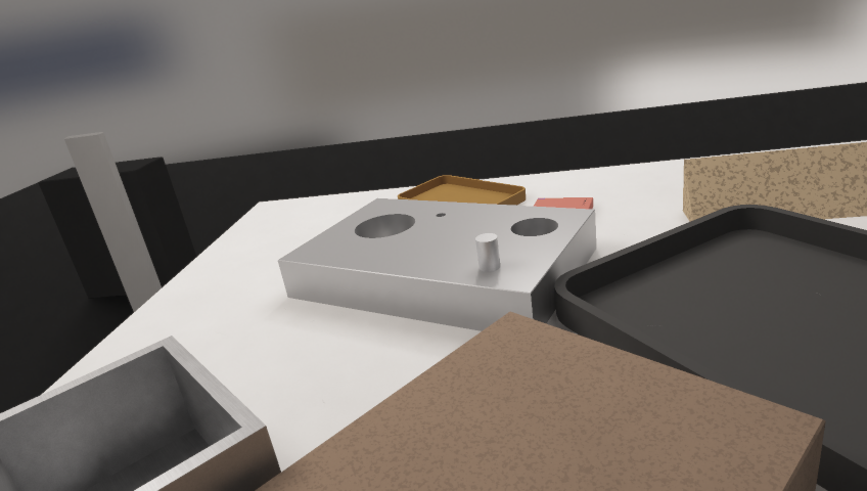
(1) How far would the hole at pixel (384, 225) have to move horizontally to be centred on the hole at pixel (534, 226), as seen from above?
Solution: roughly 0.12 m
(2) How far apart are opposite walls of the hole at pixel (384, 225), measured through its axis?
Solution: roughly 0.05 m
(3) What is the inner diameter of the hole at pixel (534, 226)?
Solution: roughly 0.03 m
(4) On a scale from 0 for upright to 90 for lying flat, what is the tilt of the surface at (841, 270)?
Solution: roughly 90 deg
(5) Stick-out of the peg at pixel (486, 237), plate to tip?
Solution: roughly 0.02 m
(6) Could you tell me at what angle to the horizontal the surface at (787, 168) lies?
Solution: roughly 49 deg
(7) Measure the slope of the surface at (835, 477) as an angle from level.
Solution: roughly 90 deg
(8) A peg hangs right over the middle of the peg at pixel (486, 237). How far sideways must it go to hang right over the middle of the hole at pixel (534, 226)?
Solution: roughly 0.07 m
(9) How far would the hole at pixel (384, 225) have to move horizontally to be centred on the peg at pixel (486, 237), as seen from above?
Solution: roughly 0.13 m
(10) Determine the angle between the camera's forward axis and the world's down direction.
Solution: roughly 67 deg
